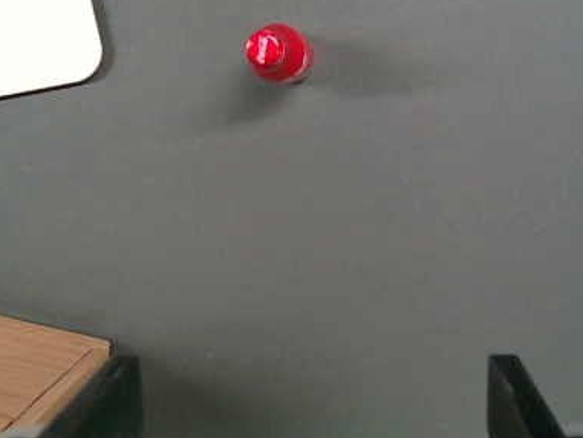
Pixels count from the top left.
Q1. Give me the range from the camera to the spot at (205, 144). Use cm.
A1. Roughly 64.4 centimetres.

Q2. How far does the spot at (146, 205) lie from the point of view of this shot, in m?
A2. Maybe 0.666 metres.

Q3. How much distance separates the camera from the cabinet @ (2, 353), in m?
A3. Looks like 0.615 metres.

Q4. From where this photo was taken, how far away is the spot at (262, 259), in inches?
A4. The camera is 26.2 inches from the spot at (262, 259).

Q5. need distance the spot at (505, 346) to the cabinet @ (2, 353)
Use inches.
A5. That's roughly 20.6 inches.

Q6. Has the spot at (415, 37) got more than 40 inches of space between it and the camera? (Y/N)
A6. N.

